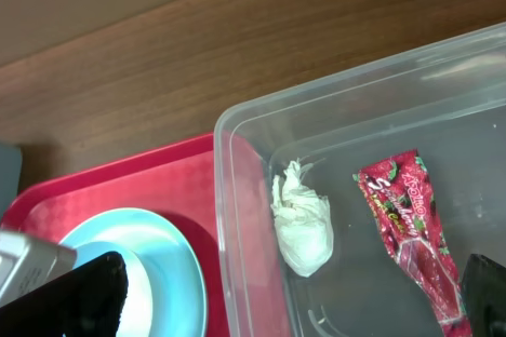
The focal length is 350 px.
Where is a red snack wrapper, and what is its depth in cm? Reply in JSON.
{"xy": [395, 184], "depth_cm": 28.1}
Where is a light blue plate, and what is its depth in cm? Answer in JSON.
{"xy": [132, 228], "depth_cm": 33.5}
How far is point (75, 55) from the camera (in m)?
0.47
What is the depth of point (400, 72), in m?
0.23
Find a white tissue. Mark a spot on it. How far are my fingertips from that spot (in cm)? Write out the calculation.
Where the fingertips would meet: at (293, 270), depth ~ 9.5 cm
White tissue: at (301, 207), depth ~ 27.4 cm
Ahead = object depth - fingertip depth = 27.4 - 9.5 = 17.9 cm
Right of the fingertips ~ 0.6 cm
Down from the fingertips ~ 1.7 cm
Straight-line distance = sqrt(ahead**2 + right**2 + down**2) = sqrt(17.9**2 + 0.6**2 + 1.7**2) = 18.0 cm
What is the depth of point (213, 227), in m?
0.32
